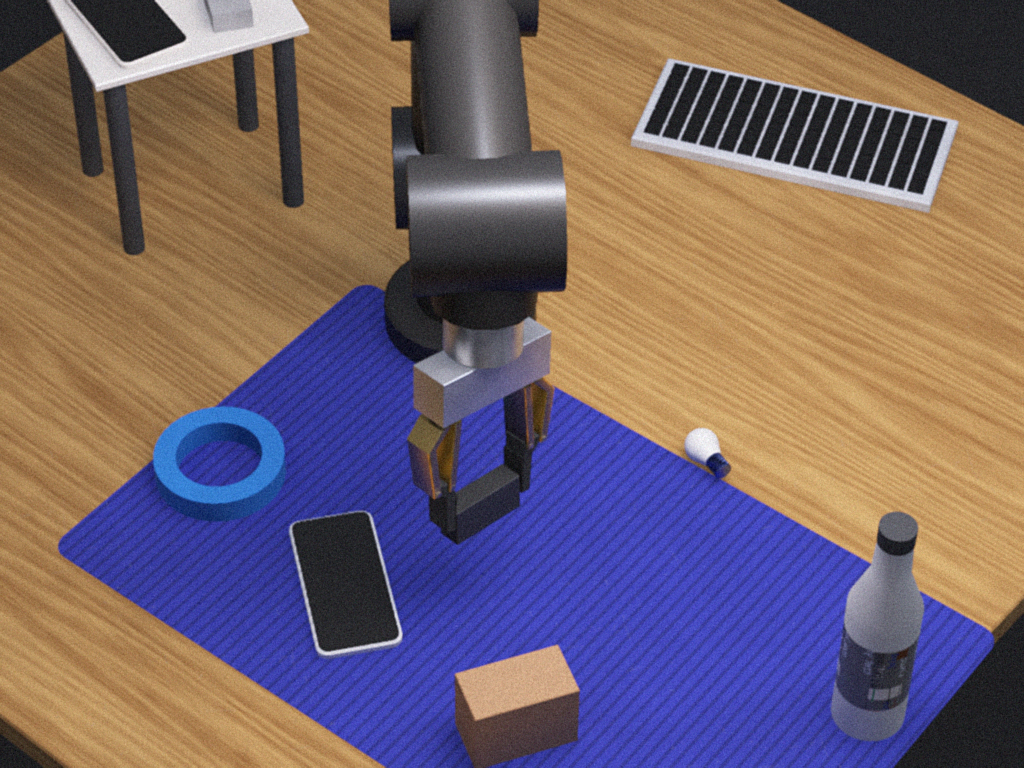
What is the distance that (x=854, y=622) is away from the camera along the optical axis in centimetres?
214.5

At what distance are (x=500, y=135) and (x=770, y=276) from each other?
591 millimetres

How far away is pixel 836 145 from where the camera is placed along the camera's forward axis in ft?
8.90

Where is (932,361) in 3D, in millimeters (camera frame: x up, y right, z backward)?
(21, 386, -2532)

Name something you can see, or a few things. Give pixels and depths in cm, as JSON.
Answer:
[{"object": "box", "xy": [516, 707], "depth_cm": 217.0}, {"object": "bottle", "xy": [880, 637], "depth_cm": 213.7}]

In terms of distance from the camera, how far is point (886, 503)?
2.41m

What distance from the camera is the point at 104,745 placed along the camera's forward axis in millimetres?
2225

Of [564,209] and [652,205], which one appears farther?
[652,205]

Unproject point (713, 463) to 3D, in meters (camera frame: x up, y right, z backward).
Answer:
(-0.070, 0.176, -2.414)

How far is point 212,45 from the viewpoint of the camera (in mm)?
2495

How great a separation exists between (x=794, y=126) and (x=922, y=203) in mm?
159

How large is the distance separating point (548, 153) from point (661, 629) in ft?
1.50

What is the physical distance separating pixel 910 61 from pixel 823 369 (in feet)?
5.39

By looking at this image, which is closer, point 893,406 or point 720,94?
point 893,406

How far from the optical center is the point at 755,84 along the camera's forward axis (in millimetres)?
2776

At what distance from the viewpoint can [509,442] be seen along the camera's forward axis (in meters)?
2.25

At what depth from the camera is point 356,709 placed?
2251 millimetres

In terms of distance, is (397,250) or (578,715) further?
(397,250)
